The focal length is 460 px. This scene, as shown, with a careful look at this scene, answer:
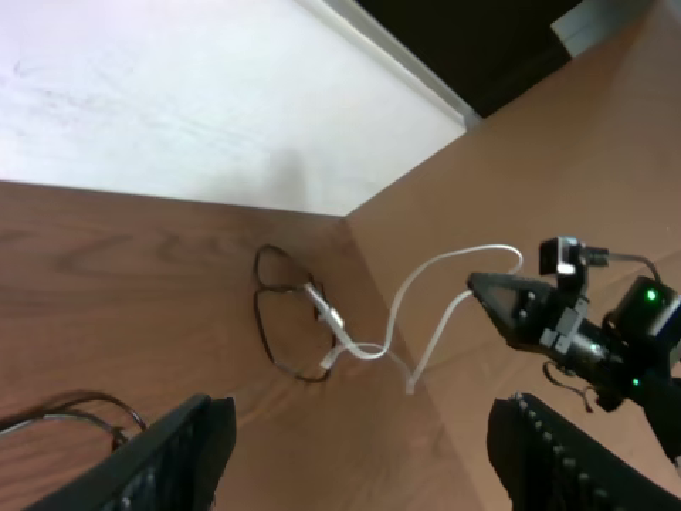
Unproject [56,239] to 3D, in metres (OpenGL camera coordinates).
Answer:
(-0.323, 0.019, -0.537)

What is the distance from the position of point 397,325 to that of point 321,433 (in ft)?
1.365

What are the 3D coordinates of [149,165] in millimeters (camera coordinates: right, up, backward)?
(-249, 118, -615)

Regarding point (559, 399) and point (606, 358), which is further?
point (559, 399)

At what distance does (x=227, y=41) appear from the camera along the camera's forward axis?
1.567ft

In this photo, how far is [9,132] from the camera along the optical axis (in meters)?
0.469

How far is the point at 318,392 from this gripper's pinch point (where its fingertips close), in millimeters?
685

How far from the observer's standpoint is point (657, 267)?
0.809 m

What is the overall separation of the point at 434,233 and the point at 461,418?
0.412m

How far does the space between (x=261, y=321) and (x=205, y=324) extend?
4.38 inches

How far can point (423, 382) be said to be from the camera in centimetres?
104.4

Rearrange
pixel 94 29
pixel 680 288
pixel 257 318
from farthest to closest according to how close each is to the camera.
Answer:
1. pixel 680 288
2. pixel 257 318
3. pixel 94 29

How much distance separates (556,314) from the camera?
1.451ft

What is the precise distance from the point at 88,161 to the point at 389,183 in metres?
0.662

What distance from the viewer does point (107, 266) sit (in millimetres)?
571

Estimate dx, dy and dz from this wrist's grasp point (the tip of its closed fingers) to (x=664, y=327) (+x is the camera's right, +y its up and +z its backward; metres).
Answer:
(0.311, -0.036, -0.333)

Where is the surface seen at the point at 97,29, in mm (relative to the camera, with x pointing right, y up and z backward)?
(-209, 195, -404)

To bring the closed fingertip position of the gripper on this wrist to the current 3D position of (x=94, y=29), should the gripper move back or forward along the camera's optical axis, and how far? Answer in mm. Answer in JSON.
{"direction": "forward", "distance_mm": 308}

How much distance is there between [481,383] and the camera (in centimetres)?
97.8

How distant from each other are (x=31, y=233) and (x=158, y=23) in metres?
0.271

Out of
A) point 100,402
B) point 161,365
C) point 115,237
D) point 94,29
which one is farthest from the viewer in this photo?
point 115,237

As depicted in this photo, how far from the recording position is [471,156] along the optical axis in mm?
977

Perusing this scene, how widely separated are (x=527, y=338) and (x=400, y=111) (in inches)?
18.67

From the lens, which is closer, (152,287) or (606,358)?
(606,358)

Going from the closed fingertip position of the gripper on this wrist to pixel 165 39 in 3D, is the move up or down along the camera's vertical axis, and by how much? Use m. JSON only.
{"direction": "up", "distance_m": 0.239}

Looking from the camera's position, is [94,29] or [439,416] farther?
[439,416]

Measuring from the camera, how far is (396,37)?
2.246 feet
